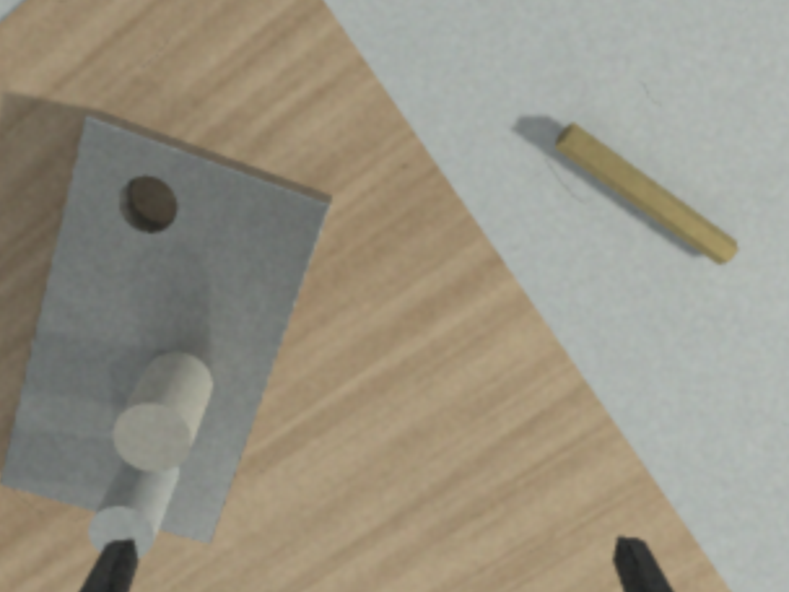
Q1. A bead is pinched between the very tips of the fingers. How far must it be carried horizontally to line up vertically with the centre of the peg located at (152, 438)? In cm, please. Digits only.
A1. 5

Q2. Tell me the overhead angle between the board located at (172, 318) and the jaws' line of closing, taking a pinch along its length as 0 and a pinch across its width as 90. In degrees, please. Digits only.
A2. 69

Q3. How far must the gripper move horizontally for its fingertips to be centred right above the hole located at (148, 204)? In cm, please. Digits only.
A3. 6

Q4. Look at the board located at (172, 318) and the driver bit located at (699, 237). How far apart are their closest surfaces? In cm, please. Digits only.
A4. 5

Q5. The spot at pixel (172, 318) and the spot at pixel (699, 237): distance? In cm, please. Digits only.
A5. 13

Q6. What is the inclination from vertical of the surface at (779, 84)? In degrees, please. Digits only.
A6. 90

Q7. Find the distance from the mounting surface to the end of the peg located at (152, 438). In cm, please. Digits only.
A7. 3

